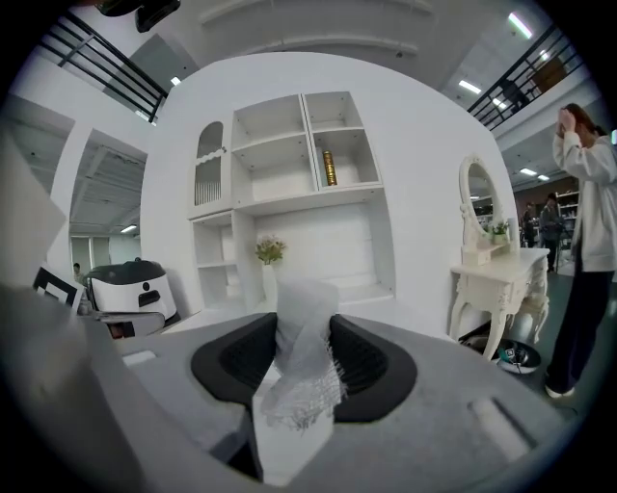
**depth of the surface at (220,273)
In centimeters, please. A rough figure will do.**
About 84 centimeters.

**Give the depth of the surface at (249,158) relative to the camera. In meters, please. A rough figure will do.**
About 0.72 meters.

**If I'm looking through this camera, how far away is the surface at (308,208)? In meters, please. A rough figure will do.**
About 0.81 meters.

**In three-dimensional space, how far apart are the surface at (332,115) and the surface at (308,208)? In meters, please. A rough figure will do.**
About 0.65 meters.

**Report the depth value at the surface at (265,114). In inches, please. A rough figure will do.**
About 27 inches.

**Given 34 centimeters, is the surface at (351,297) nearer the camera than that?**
No.

